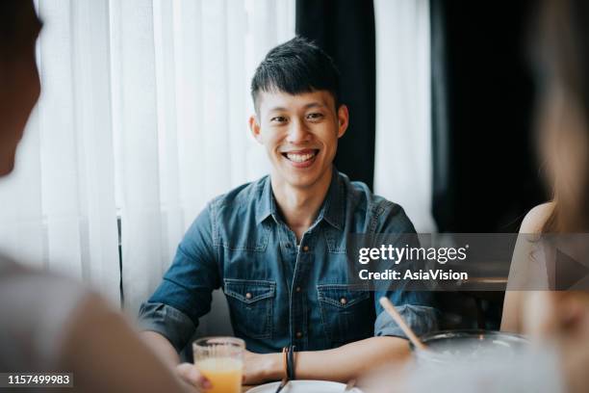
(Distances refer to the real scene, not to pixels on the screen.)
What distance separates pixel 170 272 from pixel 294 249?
23 cm

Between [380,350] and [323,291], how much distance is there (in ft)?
0.55

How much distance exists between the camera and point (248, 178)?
3.45 feet

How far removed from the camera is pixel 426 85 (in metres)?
1.00

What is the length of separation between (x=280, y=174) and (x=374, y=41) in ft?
1.02

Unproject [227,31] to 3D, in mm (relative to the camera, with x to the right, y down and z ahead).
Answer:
(-125, -308, 997)

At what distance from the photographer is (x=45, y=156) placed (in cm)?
89

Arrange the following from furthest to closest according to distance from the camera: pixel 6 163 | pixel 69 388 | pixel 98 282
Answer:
pixel 98 282 > pixel 6 163 > pixel 69 388

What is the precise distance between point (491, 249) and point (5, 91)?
78 centimetres

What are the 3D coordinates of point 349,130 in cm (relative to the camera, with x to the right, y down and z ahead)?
(11, -13, 104)

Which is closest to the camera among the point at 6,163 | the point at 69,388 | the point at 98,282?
the point at 69,388

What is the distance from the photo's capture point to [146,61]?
956 millimetres

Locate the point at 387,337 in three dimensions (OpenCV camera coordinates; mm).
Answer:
(148, 225, 855)

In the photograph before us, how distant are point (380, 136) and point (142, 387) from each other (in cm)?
78

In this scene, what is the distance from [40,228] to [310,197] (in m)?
0.48

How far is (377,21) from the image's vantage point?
3.26 ft

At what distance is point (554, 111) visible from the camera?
2.99 ft

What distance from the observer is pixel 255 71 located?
1.00 metres

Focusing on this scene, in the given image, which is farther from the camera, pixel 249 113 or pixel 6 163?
pixel 249 113

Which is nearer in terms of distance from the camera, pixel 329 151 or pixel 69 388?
pixel 69 388

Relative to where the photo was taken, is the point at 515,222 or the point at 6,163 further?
the point at 515,222

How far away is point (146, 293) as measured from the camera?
98 cm

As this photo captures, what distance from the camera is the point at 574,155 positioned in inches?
36.0
